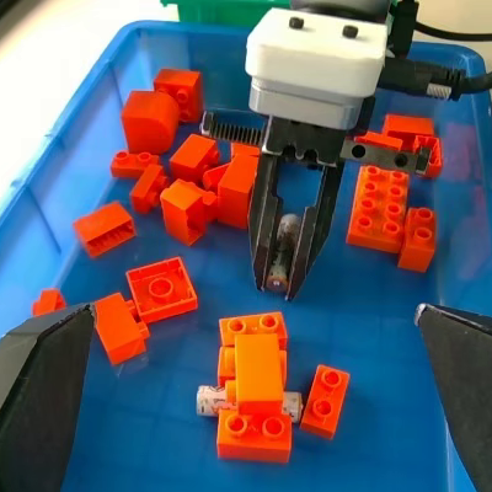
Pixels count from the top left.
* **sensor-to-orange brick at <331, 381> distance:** 21.5 cm
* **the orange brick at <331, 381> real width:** 1.4 cm
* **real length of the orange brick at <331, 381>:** 2.9 cm
